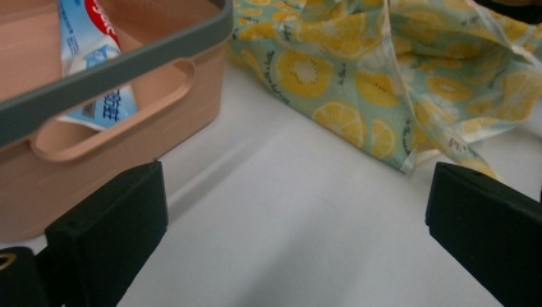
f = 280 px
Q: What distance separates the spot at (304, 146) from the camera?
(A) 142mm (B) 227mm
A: B
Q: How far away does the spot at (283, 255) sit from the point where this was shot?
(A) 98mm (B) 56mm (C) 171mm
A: C
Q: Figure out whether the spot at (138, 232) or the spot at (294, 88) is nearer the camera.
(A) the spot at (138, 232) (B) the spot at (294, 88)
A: A
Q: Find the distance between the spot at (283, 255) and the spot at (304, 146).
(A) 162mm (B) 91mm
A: B
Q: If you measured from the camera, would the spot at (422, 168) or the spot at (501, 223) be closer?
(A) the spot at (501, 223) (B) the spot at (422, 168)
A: A
